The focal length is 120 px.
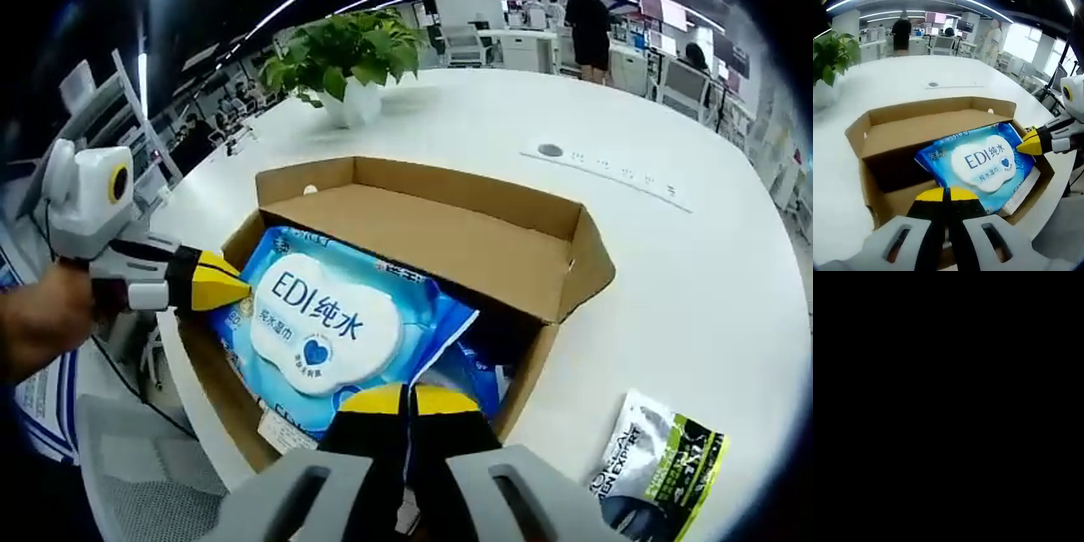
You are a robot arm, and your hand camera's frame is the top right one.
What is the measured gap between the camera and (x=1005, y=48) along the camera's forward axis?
3.534 metres

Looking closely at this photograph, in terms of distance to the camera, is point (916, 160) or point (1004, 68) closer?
point (916, 160)

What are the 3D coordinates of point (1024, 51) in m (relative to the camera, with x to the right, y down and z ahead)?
(2.998, -3.272, 3.024)

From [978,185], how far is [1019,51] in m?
5.360

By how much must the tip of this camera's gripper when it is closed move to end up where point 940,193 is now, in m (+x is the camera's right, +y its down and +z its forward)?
(-0.003, 0.002, -0.027)

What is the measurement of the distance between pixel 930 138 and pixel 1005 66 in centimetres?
488.2

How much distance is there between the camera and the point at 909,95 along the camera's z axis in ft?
1.225

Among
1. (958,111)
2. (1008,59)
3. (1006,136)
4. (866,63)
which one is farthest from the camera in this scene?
(1008,59)

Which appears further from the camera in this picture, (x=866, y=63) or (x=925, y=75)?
(x=866, y=63)

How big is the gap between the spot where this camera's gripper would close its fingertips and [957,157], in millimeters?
29

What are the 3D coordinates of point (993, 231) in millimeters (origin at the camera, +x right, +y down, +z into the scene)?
(25, 53, 46)

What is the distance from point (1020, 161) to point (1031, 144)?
1.32 inches

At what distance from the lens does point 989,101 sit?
0.973 ft

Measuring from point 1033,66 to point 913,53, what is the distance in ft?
13.594

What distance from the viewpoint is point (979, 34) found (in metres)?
2.707

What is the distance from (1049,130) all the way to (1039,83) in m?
2.297

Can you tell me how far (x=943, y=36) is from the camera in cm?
182.1

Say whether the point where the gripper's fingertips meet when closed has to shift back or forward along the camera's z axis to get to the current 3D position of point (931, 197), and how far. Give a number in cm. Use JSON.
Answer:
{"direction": "back", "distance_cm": 3.4}

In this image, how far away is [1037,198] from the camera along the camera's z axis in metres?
0.123

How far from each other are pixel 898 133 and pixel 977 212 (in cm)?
16.7

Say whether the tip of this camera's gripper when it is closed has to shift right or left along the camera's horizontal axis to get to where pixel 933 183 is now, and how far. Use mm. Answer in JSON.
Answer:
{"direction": "left", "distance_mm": 23}

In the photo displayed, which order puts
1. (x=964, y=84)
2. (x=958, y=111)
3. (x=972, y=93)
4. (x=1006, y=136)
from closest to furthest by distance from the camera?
(x=1006, y=136) < (x=958, y=111) < (x=972, y=93) < (x=964, y=84)

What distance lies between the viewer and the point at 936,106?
304 millimetres

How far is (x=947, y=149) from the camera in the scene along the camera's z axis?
138mm

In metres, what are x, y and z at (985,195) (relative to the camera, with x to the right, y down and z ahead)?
(0.043, 0.068, 0.118)

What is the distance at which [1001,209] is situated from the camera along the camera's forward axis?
134mm

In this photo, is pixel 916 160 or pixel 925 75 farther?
pixel 925 75
